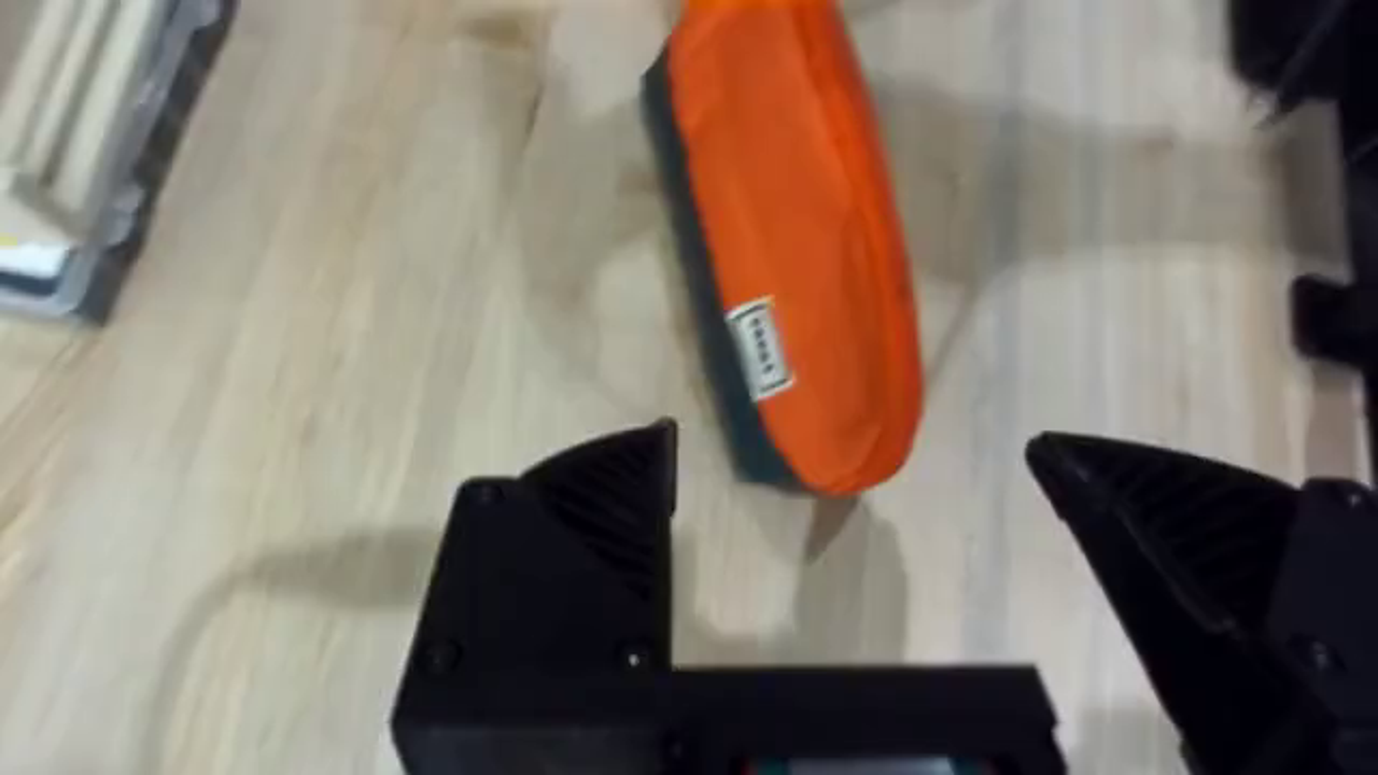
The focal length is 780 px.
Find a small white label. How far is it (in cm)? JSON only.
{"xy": [748, 319], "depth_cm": 31.4}
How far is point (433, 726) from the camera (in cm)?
11.5
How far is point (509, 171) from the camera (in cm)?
36.1
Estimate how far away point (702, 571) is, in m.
0.33
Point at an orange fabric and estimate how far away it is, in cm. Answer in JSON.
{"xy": [767, 87], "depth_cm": 30.3}
